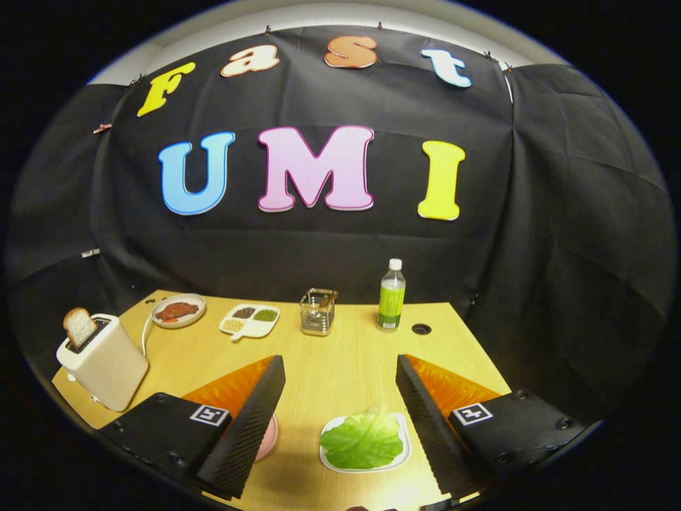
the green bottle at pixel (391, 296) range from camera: 550 mm
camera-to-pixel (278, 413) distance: 313 mm
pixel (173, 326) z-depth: 543 mm
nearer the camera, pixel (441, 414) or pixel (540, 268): pixel (441, 414)
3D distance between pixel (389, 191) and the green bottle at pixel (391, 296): 393 mm
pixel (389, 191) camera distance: 718 mm
